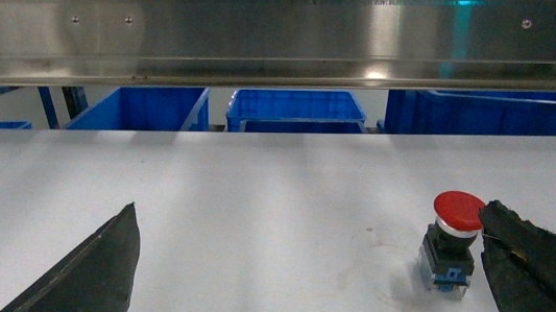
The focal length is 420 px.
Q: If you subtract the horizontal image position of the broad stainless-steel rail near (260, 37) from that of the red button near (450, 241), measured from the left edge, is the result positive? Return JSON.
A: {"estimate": "yes"}
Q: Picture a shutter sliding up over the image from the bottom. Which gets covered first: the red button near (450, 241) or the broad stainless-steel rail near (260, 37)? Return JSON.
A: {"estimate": "the red button"}
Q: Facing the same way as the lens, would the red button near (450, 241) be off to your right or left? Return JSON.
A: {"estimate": "right"}
